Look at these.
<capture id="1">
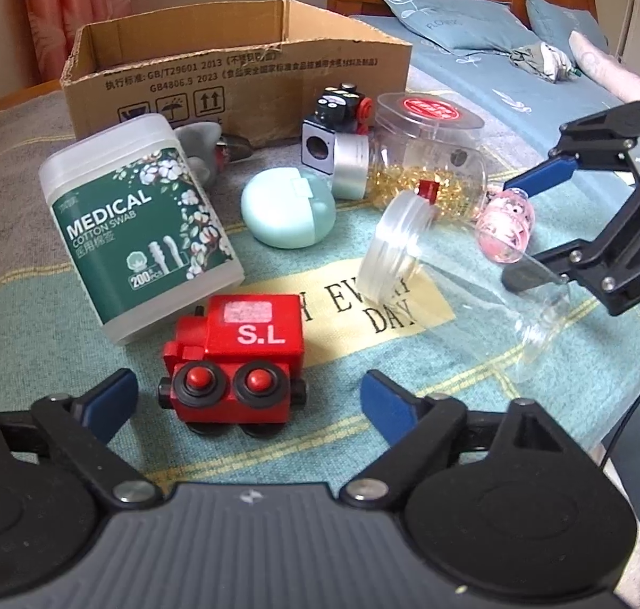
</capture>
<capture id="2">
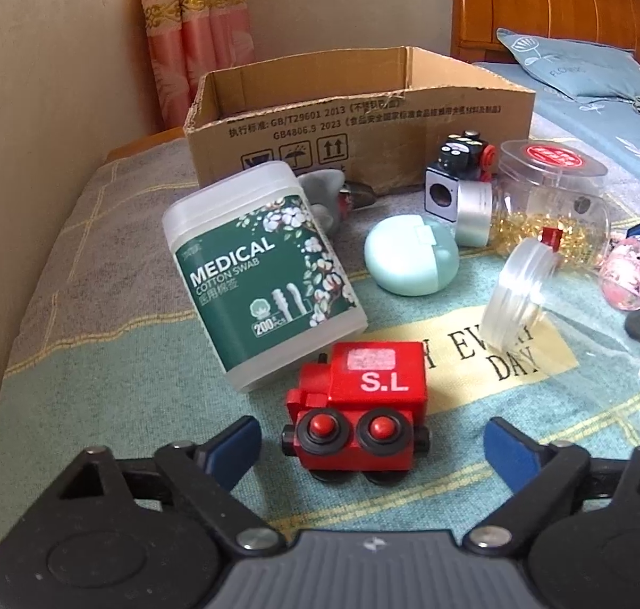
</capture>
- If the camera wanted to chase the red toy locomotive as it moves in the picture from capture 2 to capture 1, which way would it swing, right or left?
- left
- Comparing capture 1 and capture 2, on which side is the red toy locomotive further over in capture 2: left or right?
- right
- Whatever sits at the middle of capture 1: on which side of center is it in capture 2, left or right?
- right
